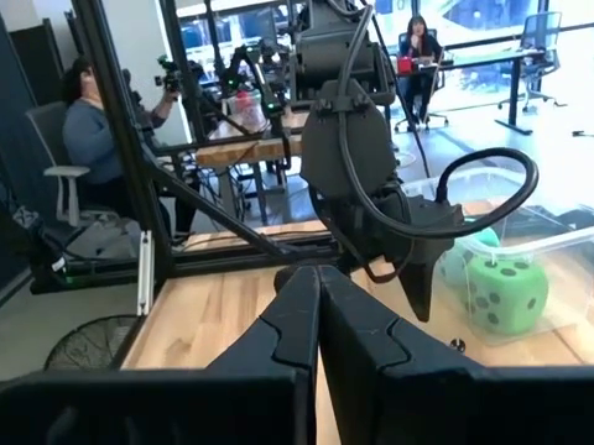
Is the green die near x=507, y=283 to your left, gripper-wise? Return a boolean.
False

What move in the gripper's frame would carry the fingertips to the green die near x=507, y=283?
Right: 0.245m, down: 0.176m, forward: 0.311m

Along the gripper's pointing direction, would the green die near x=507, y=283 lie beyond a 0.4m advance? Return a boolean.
False

